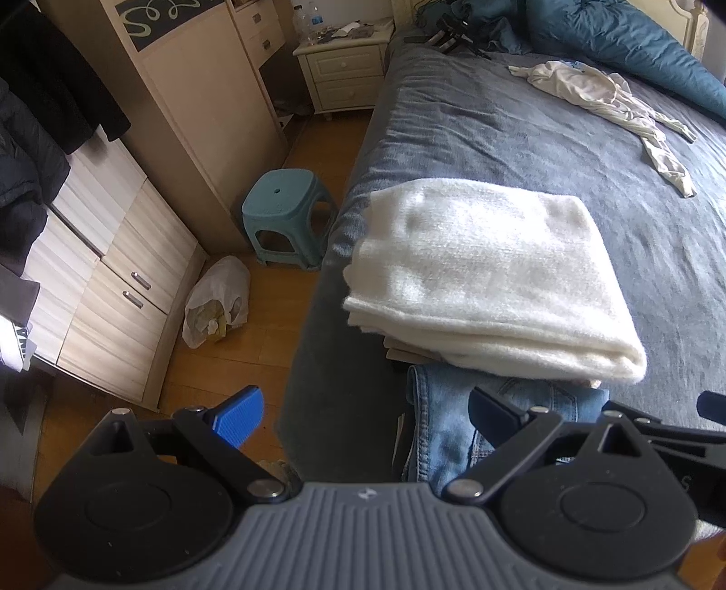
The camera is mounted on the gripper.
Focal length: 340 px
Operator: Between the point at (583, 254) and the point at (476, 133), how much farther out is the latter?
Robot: 397 mm
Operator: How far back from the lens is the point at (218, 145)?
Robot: 1009 mm
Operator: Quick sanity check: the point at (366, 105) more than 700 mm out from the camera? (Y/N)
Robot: Y
